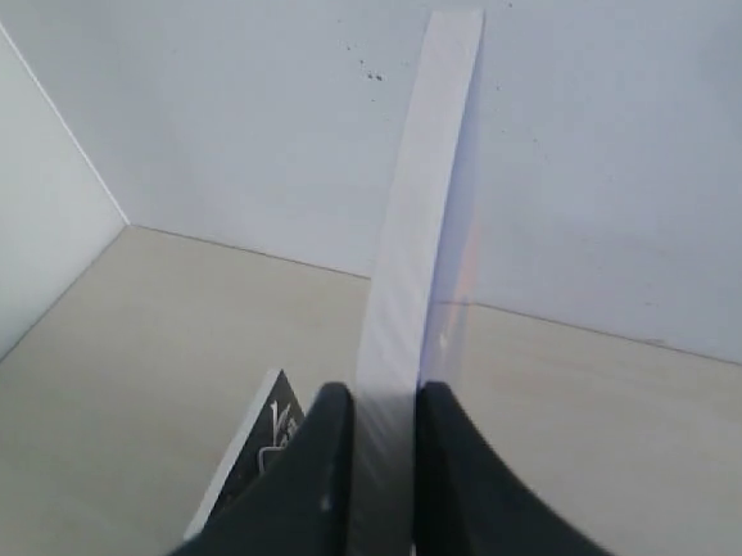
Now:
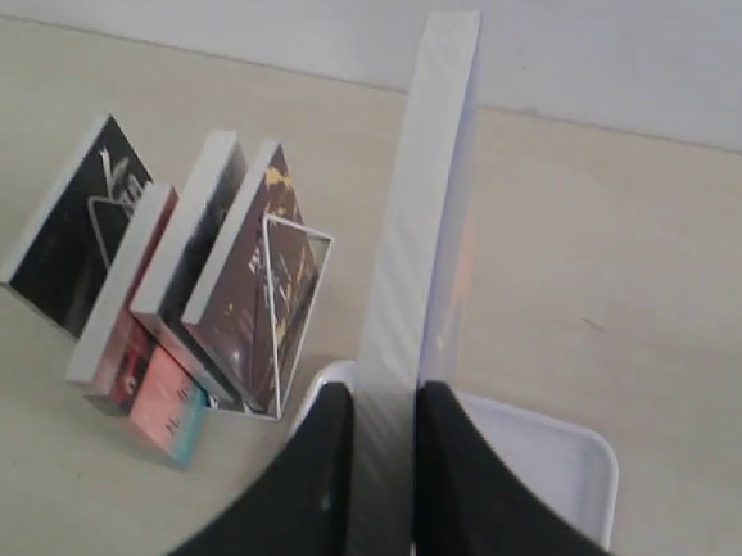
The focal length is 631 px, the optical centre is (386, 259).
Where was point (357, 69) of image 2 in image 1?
[479, 292]
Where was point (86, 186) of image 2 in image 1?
[254, 440]
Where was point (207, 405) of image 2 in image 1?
out of view
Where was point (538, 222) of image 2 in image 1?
[674, 463]
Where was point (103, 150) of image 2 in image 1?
[273, 403]
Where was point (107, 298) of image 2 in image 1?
out of view
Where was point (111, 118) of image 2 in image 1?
[281, 373]
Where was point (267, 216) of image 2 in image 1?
hidden
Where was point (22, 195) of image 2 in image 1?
[171, 405]
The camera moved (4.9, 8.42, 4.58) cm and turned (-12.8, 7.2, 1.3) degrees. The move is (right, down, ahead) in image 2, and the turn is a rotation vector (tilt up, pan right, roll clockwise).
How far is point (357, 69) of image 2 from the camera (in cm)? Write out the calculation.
Same point in image 1: (479, 292)
Lens distortion: small
Without the rotation = (479, 292) rotated by (12.8, -7.2, -1.3) degrees = (399, 149)
Parallax in y = 149 - 69 = 80 px
Pixels from centre = 149 - 259 = -110 px
Depth = (focal length * move down - pixels from centre * move ahead) / parallax = (631 * 8.42 - (-110) * 4.58) / 80 = (5313.02 - (-503.8)) / 80 = 5816.82 / 80 = 72.7 cm
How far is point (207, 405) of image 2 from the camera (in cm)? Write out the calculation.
Same point in image 1: out of view, so can't triangulate
Depth by eye ~ 55.9 cm
